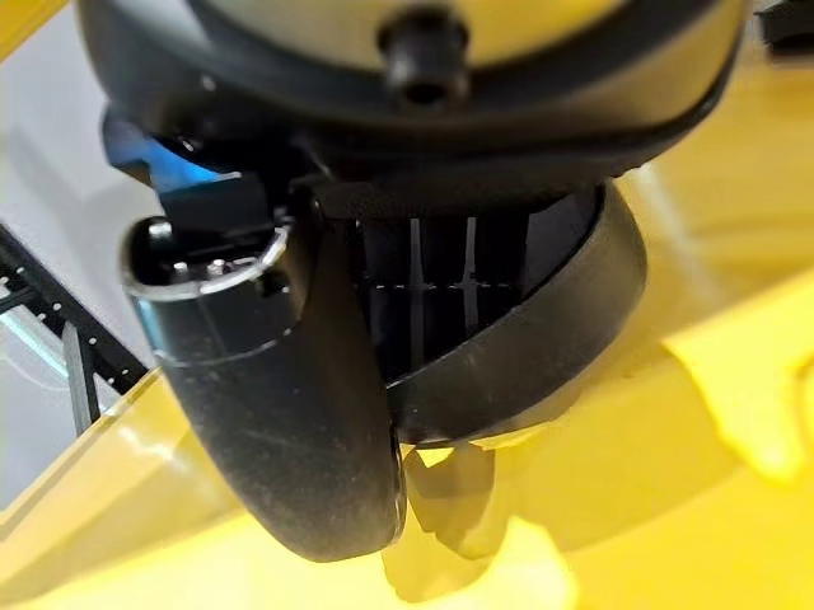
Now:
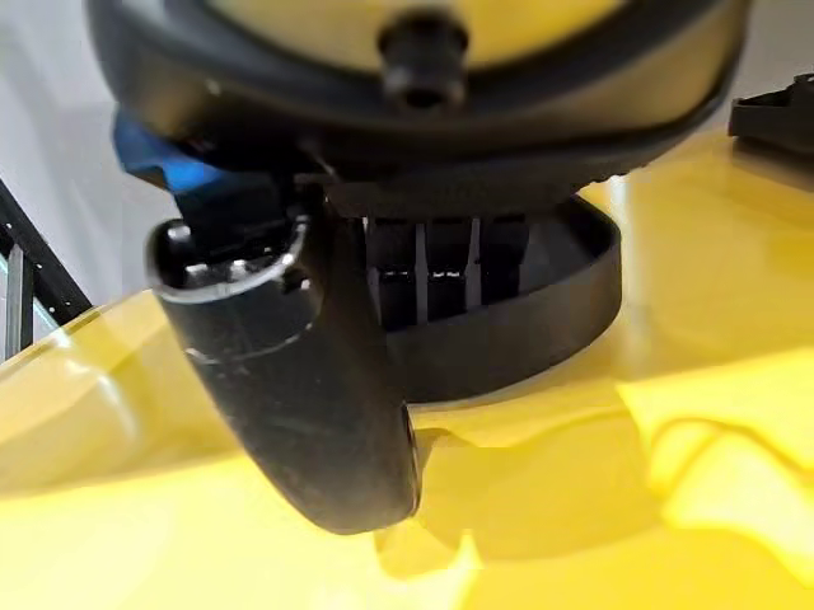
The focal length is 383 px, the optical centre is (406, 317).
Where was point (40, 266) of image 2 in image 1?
[94, 340]
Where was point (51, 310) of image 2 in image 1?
[111, 381]
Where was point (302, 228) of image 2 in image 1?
on the gripper
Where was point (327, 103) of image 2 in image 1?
on the gripper
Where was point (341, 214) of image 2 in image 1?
on the gripper
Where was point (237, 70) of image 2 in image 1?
on the gripper
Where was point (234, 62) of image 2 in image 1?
on the gripper
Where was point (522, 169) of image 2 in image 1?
on the gripper
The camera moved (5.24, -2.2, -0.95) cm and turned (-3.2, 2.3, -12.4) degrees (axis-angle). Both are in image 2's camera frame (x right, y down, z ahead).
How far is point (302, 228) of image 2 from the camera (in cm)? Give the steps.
Same point in image 1: it moves with the camera, so can't triangulate
Depth by eye ≈ 5.5 cm
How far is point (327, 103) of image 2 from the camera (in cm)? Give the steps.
Same point in image 1: it moves with the camera, so can't triangulate
Depth by eye ≈ 4.6 cm
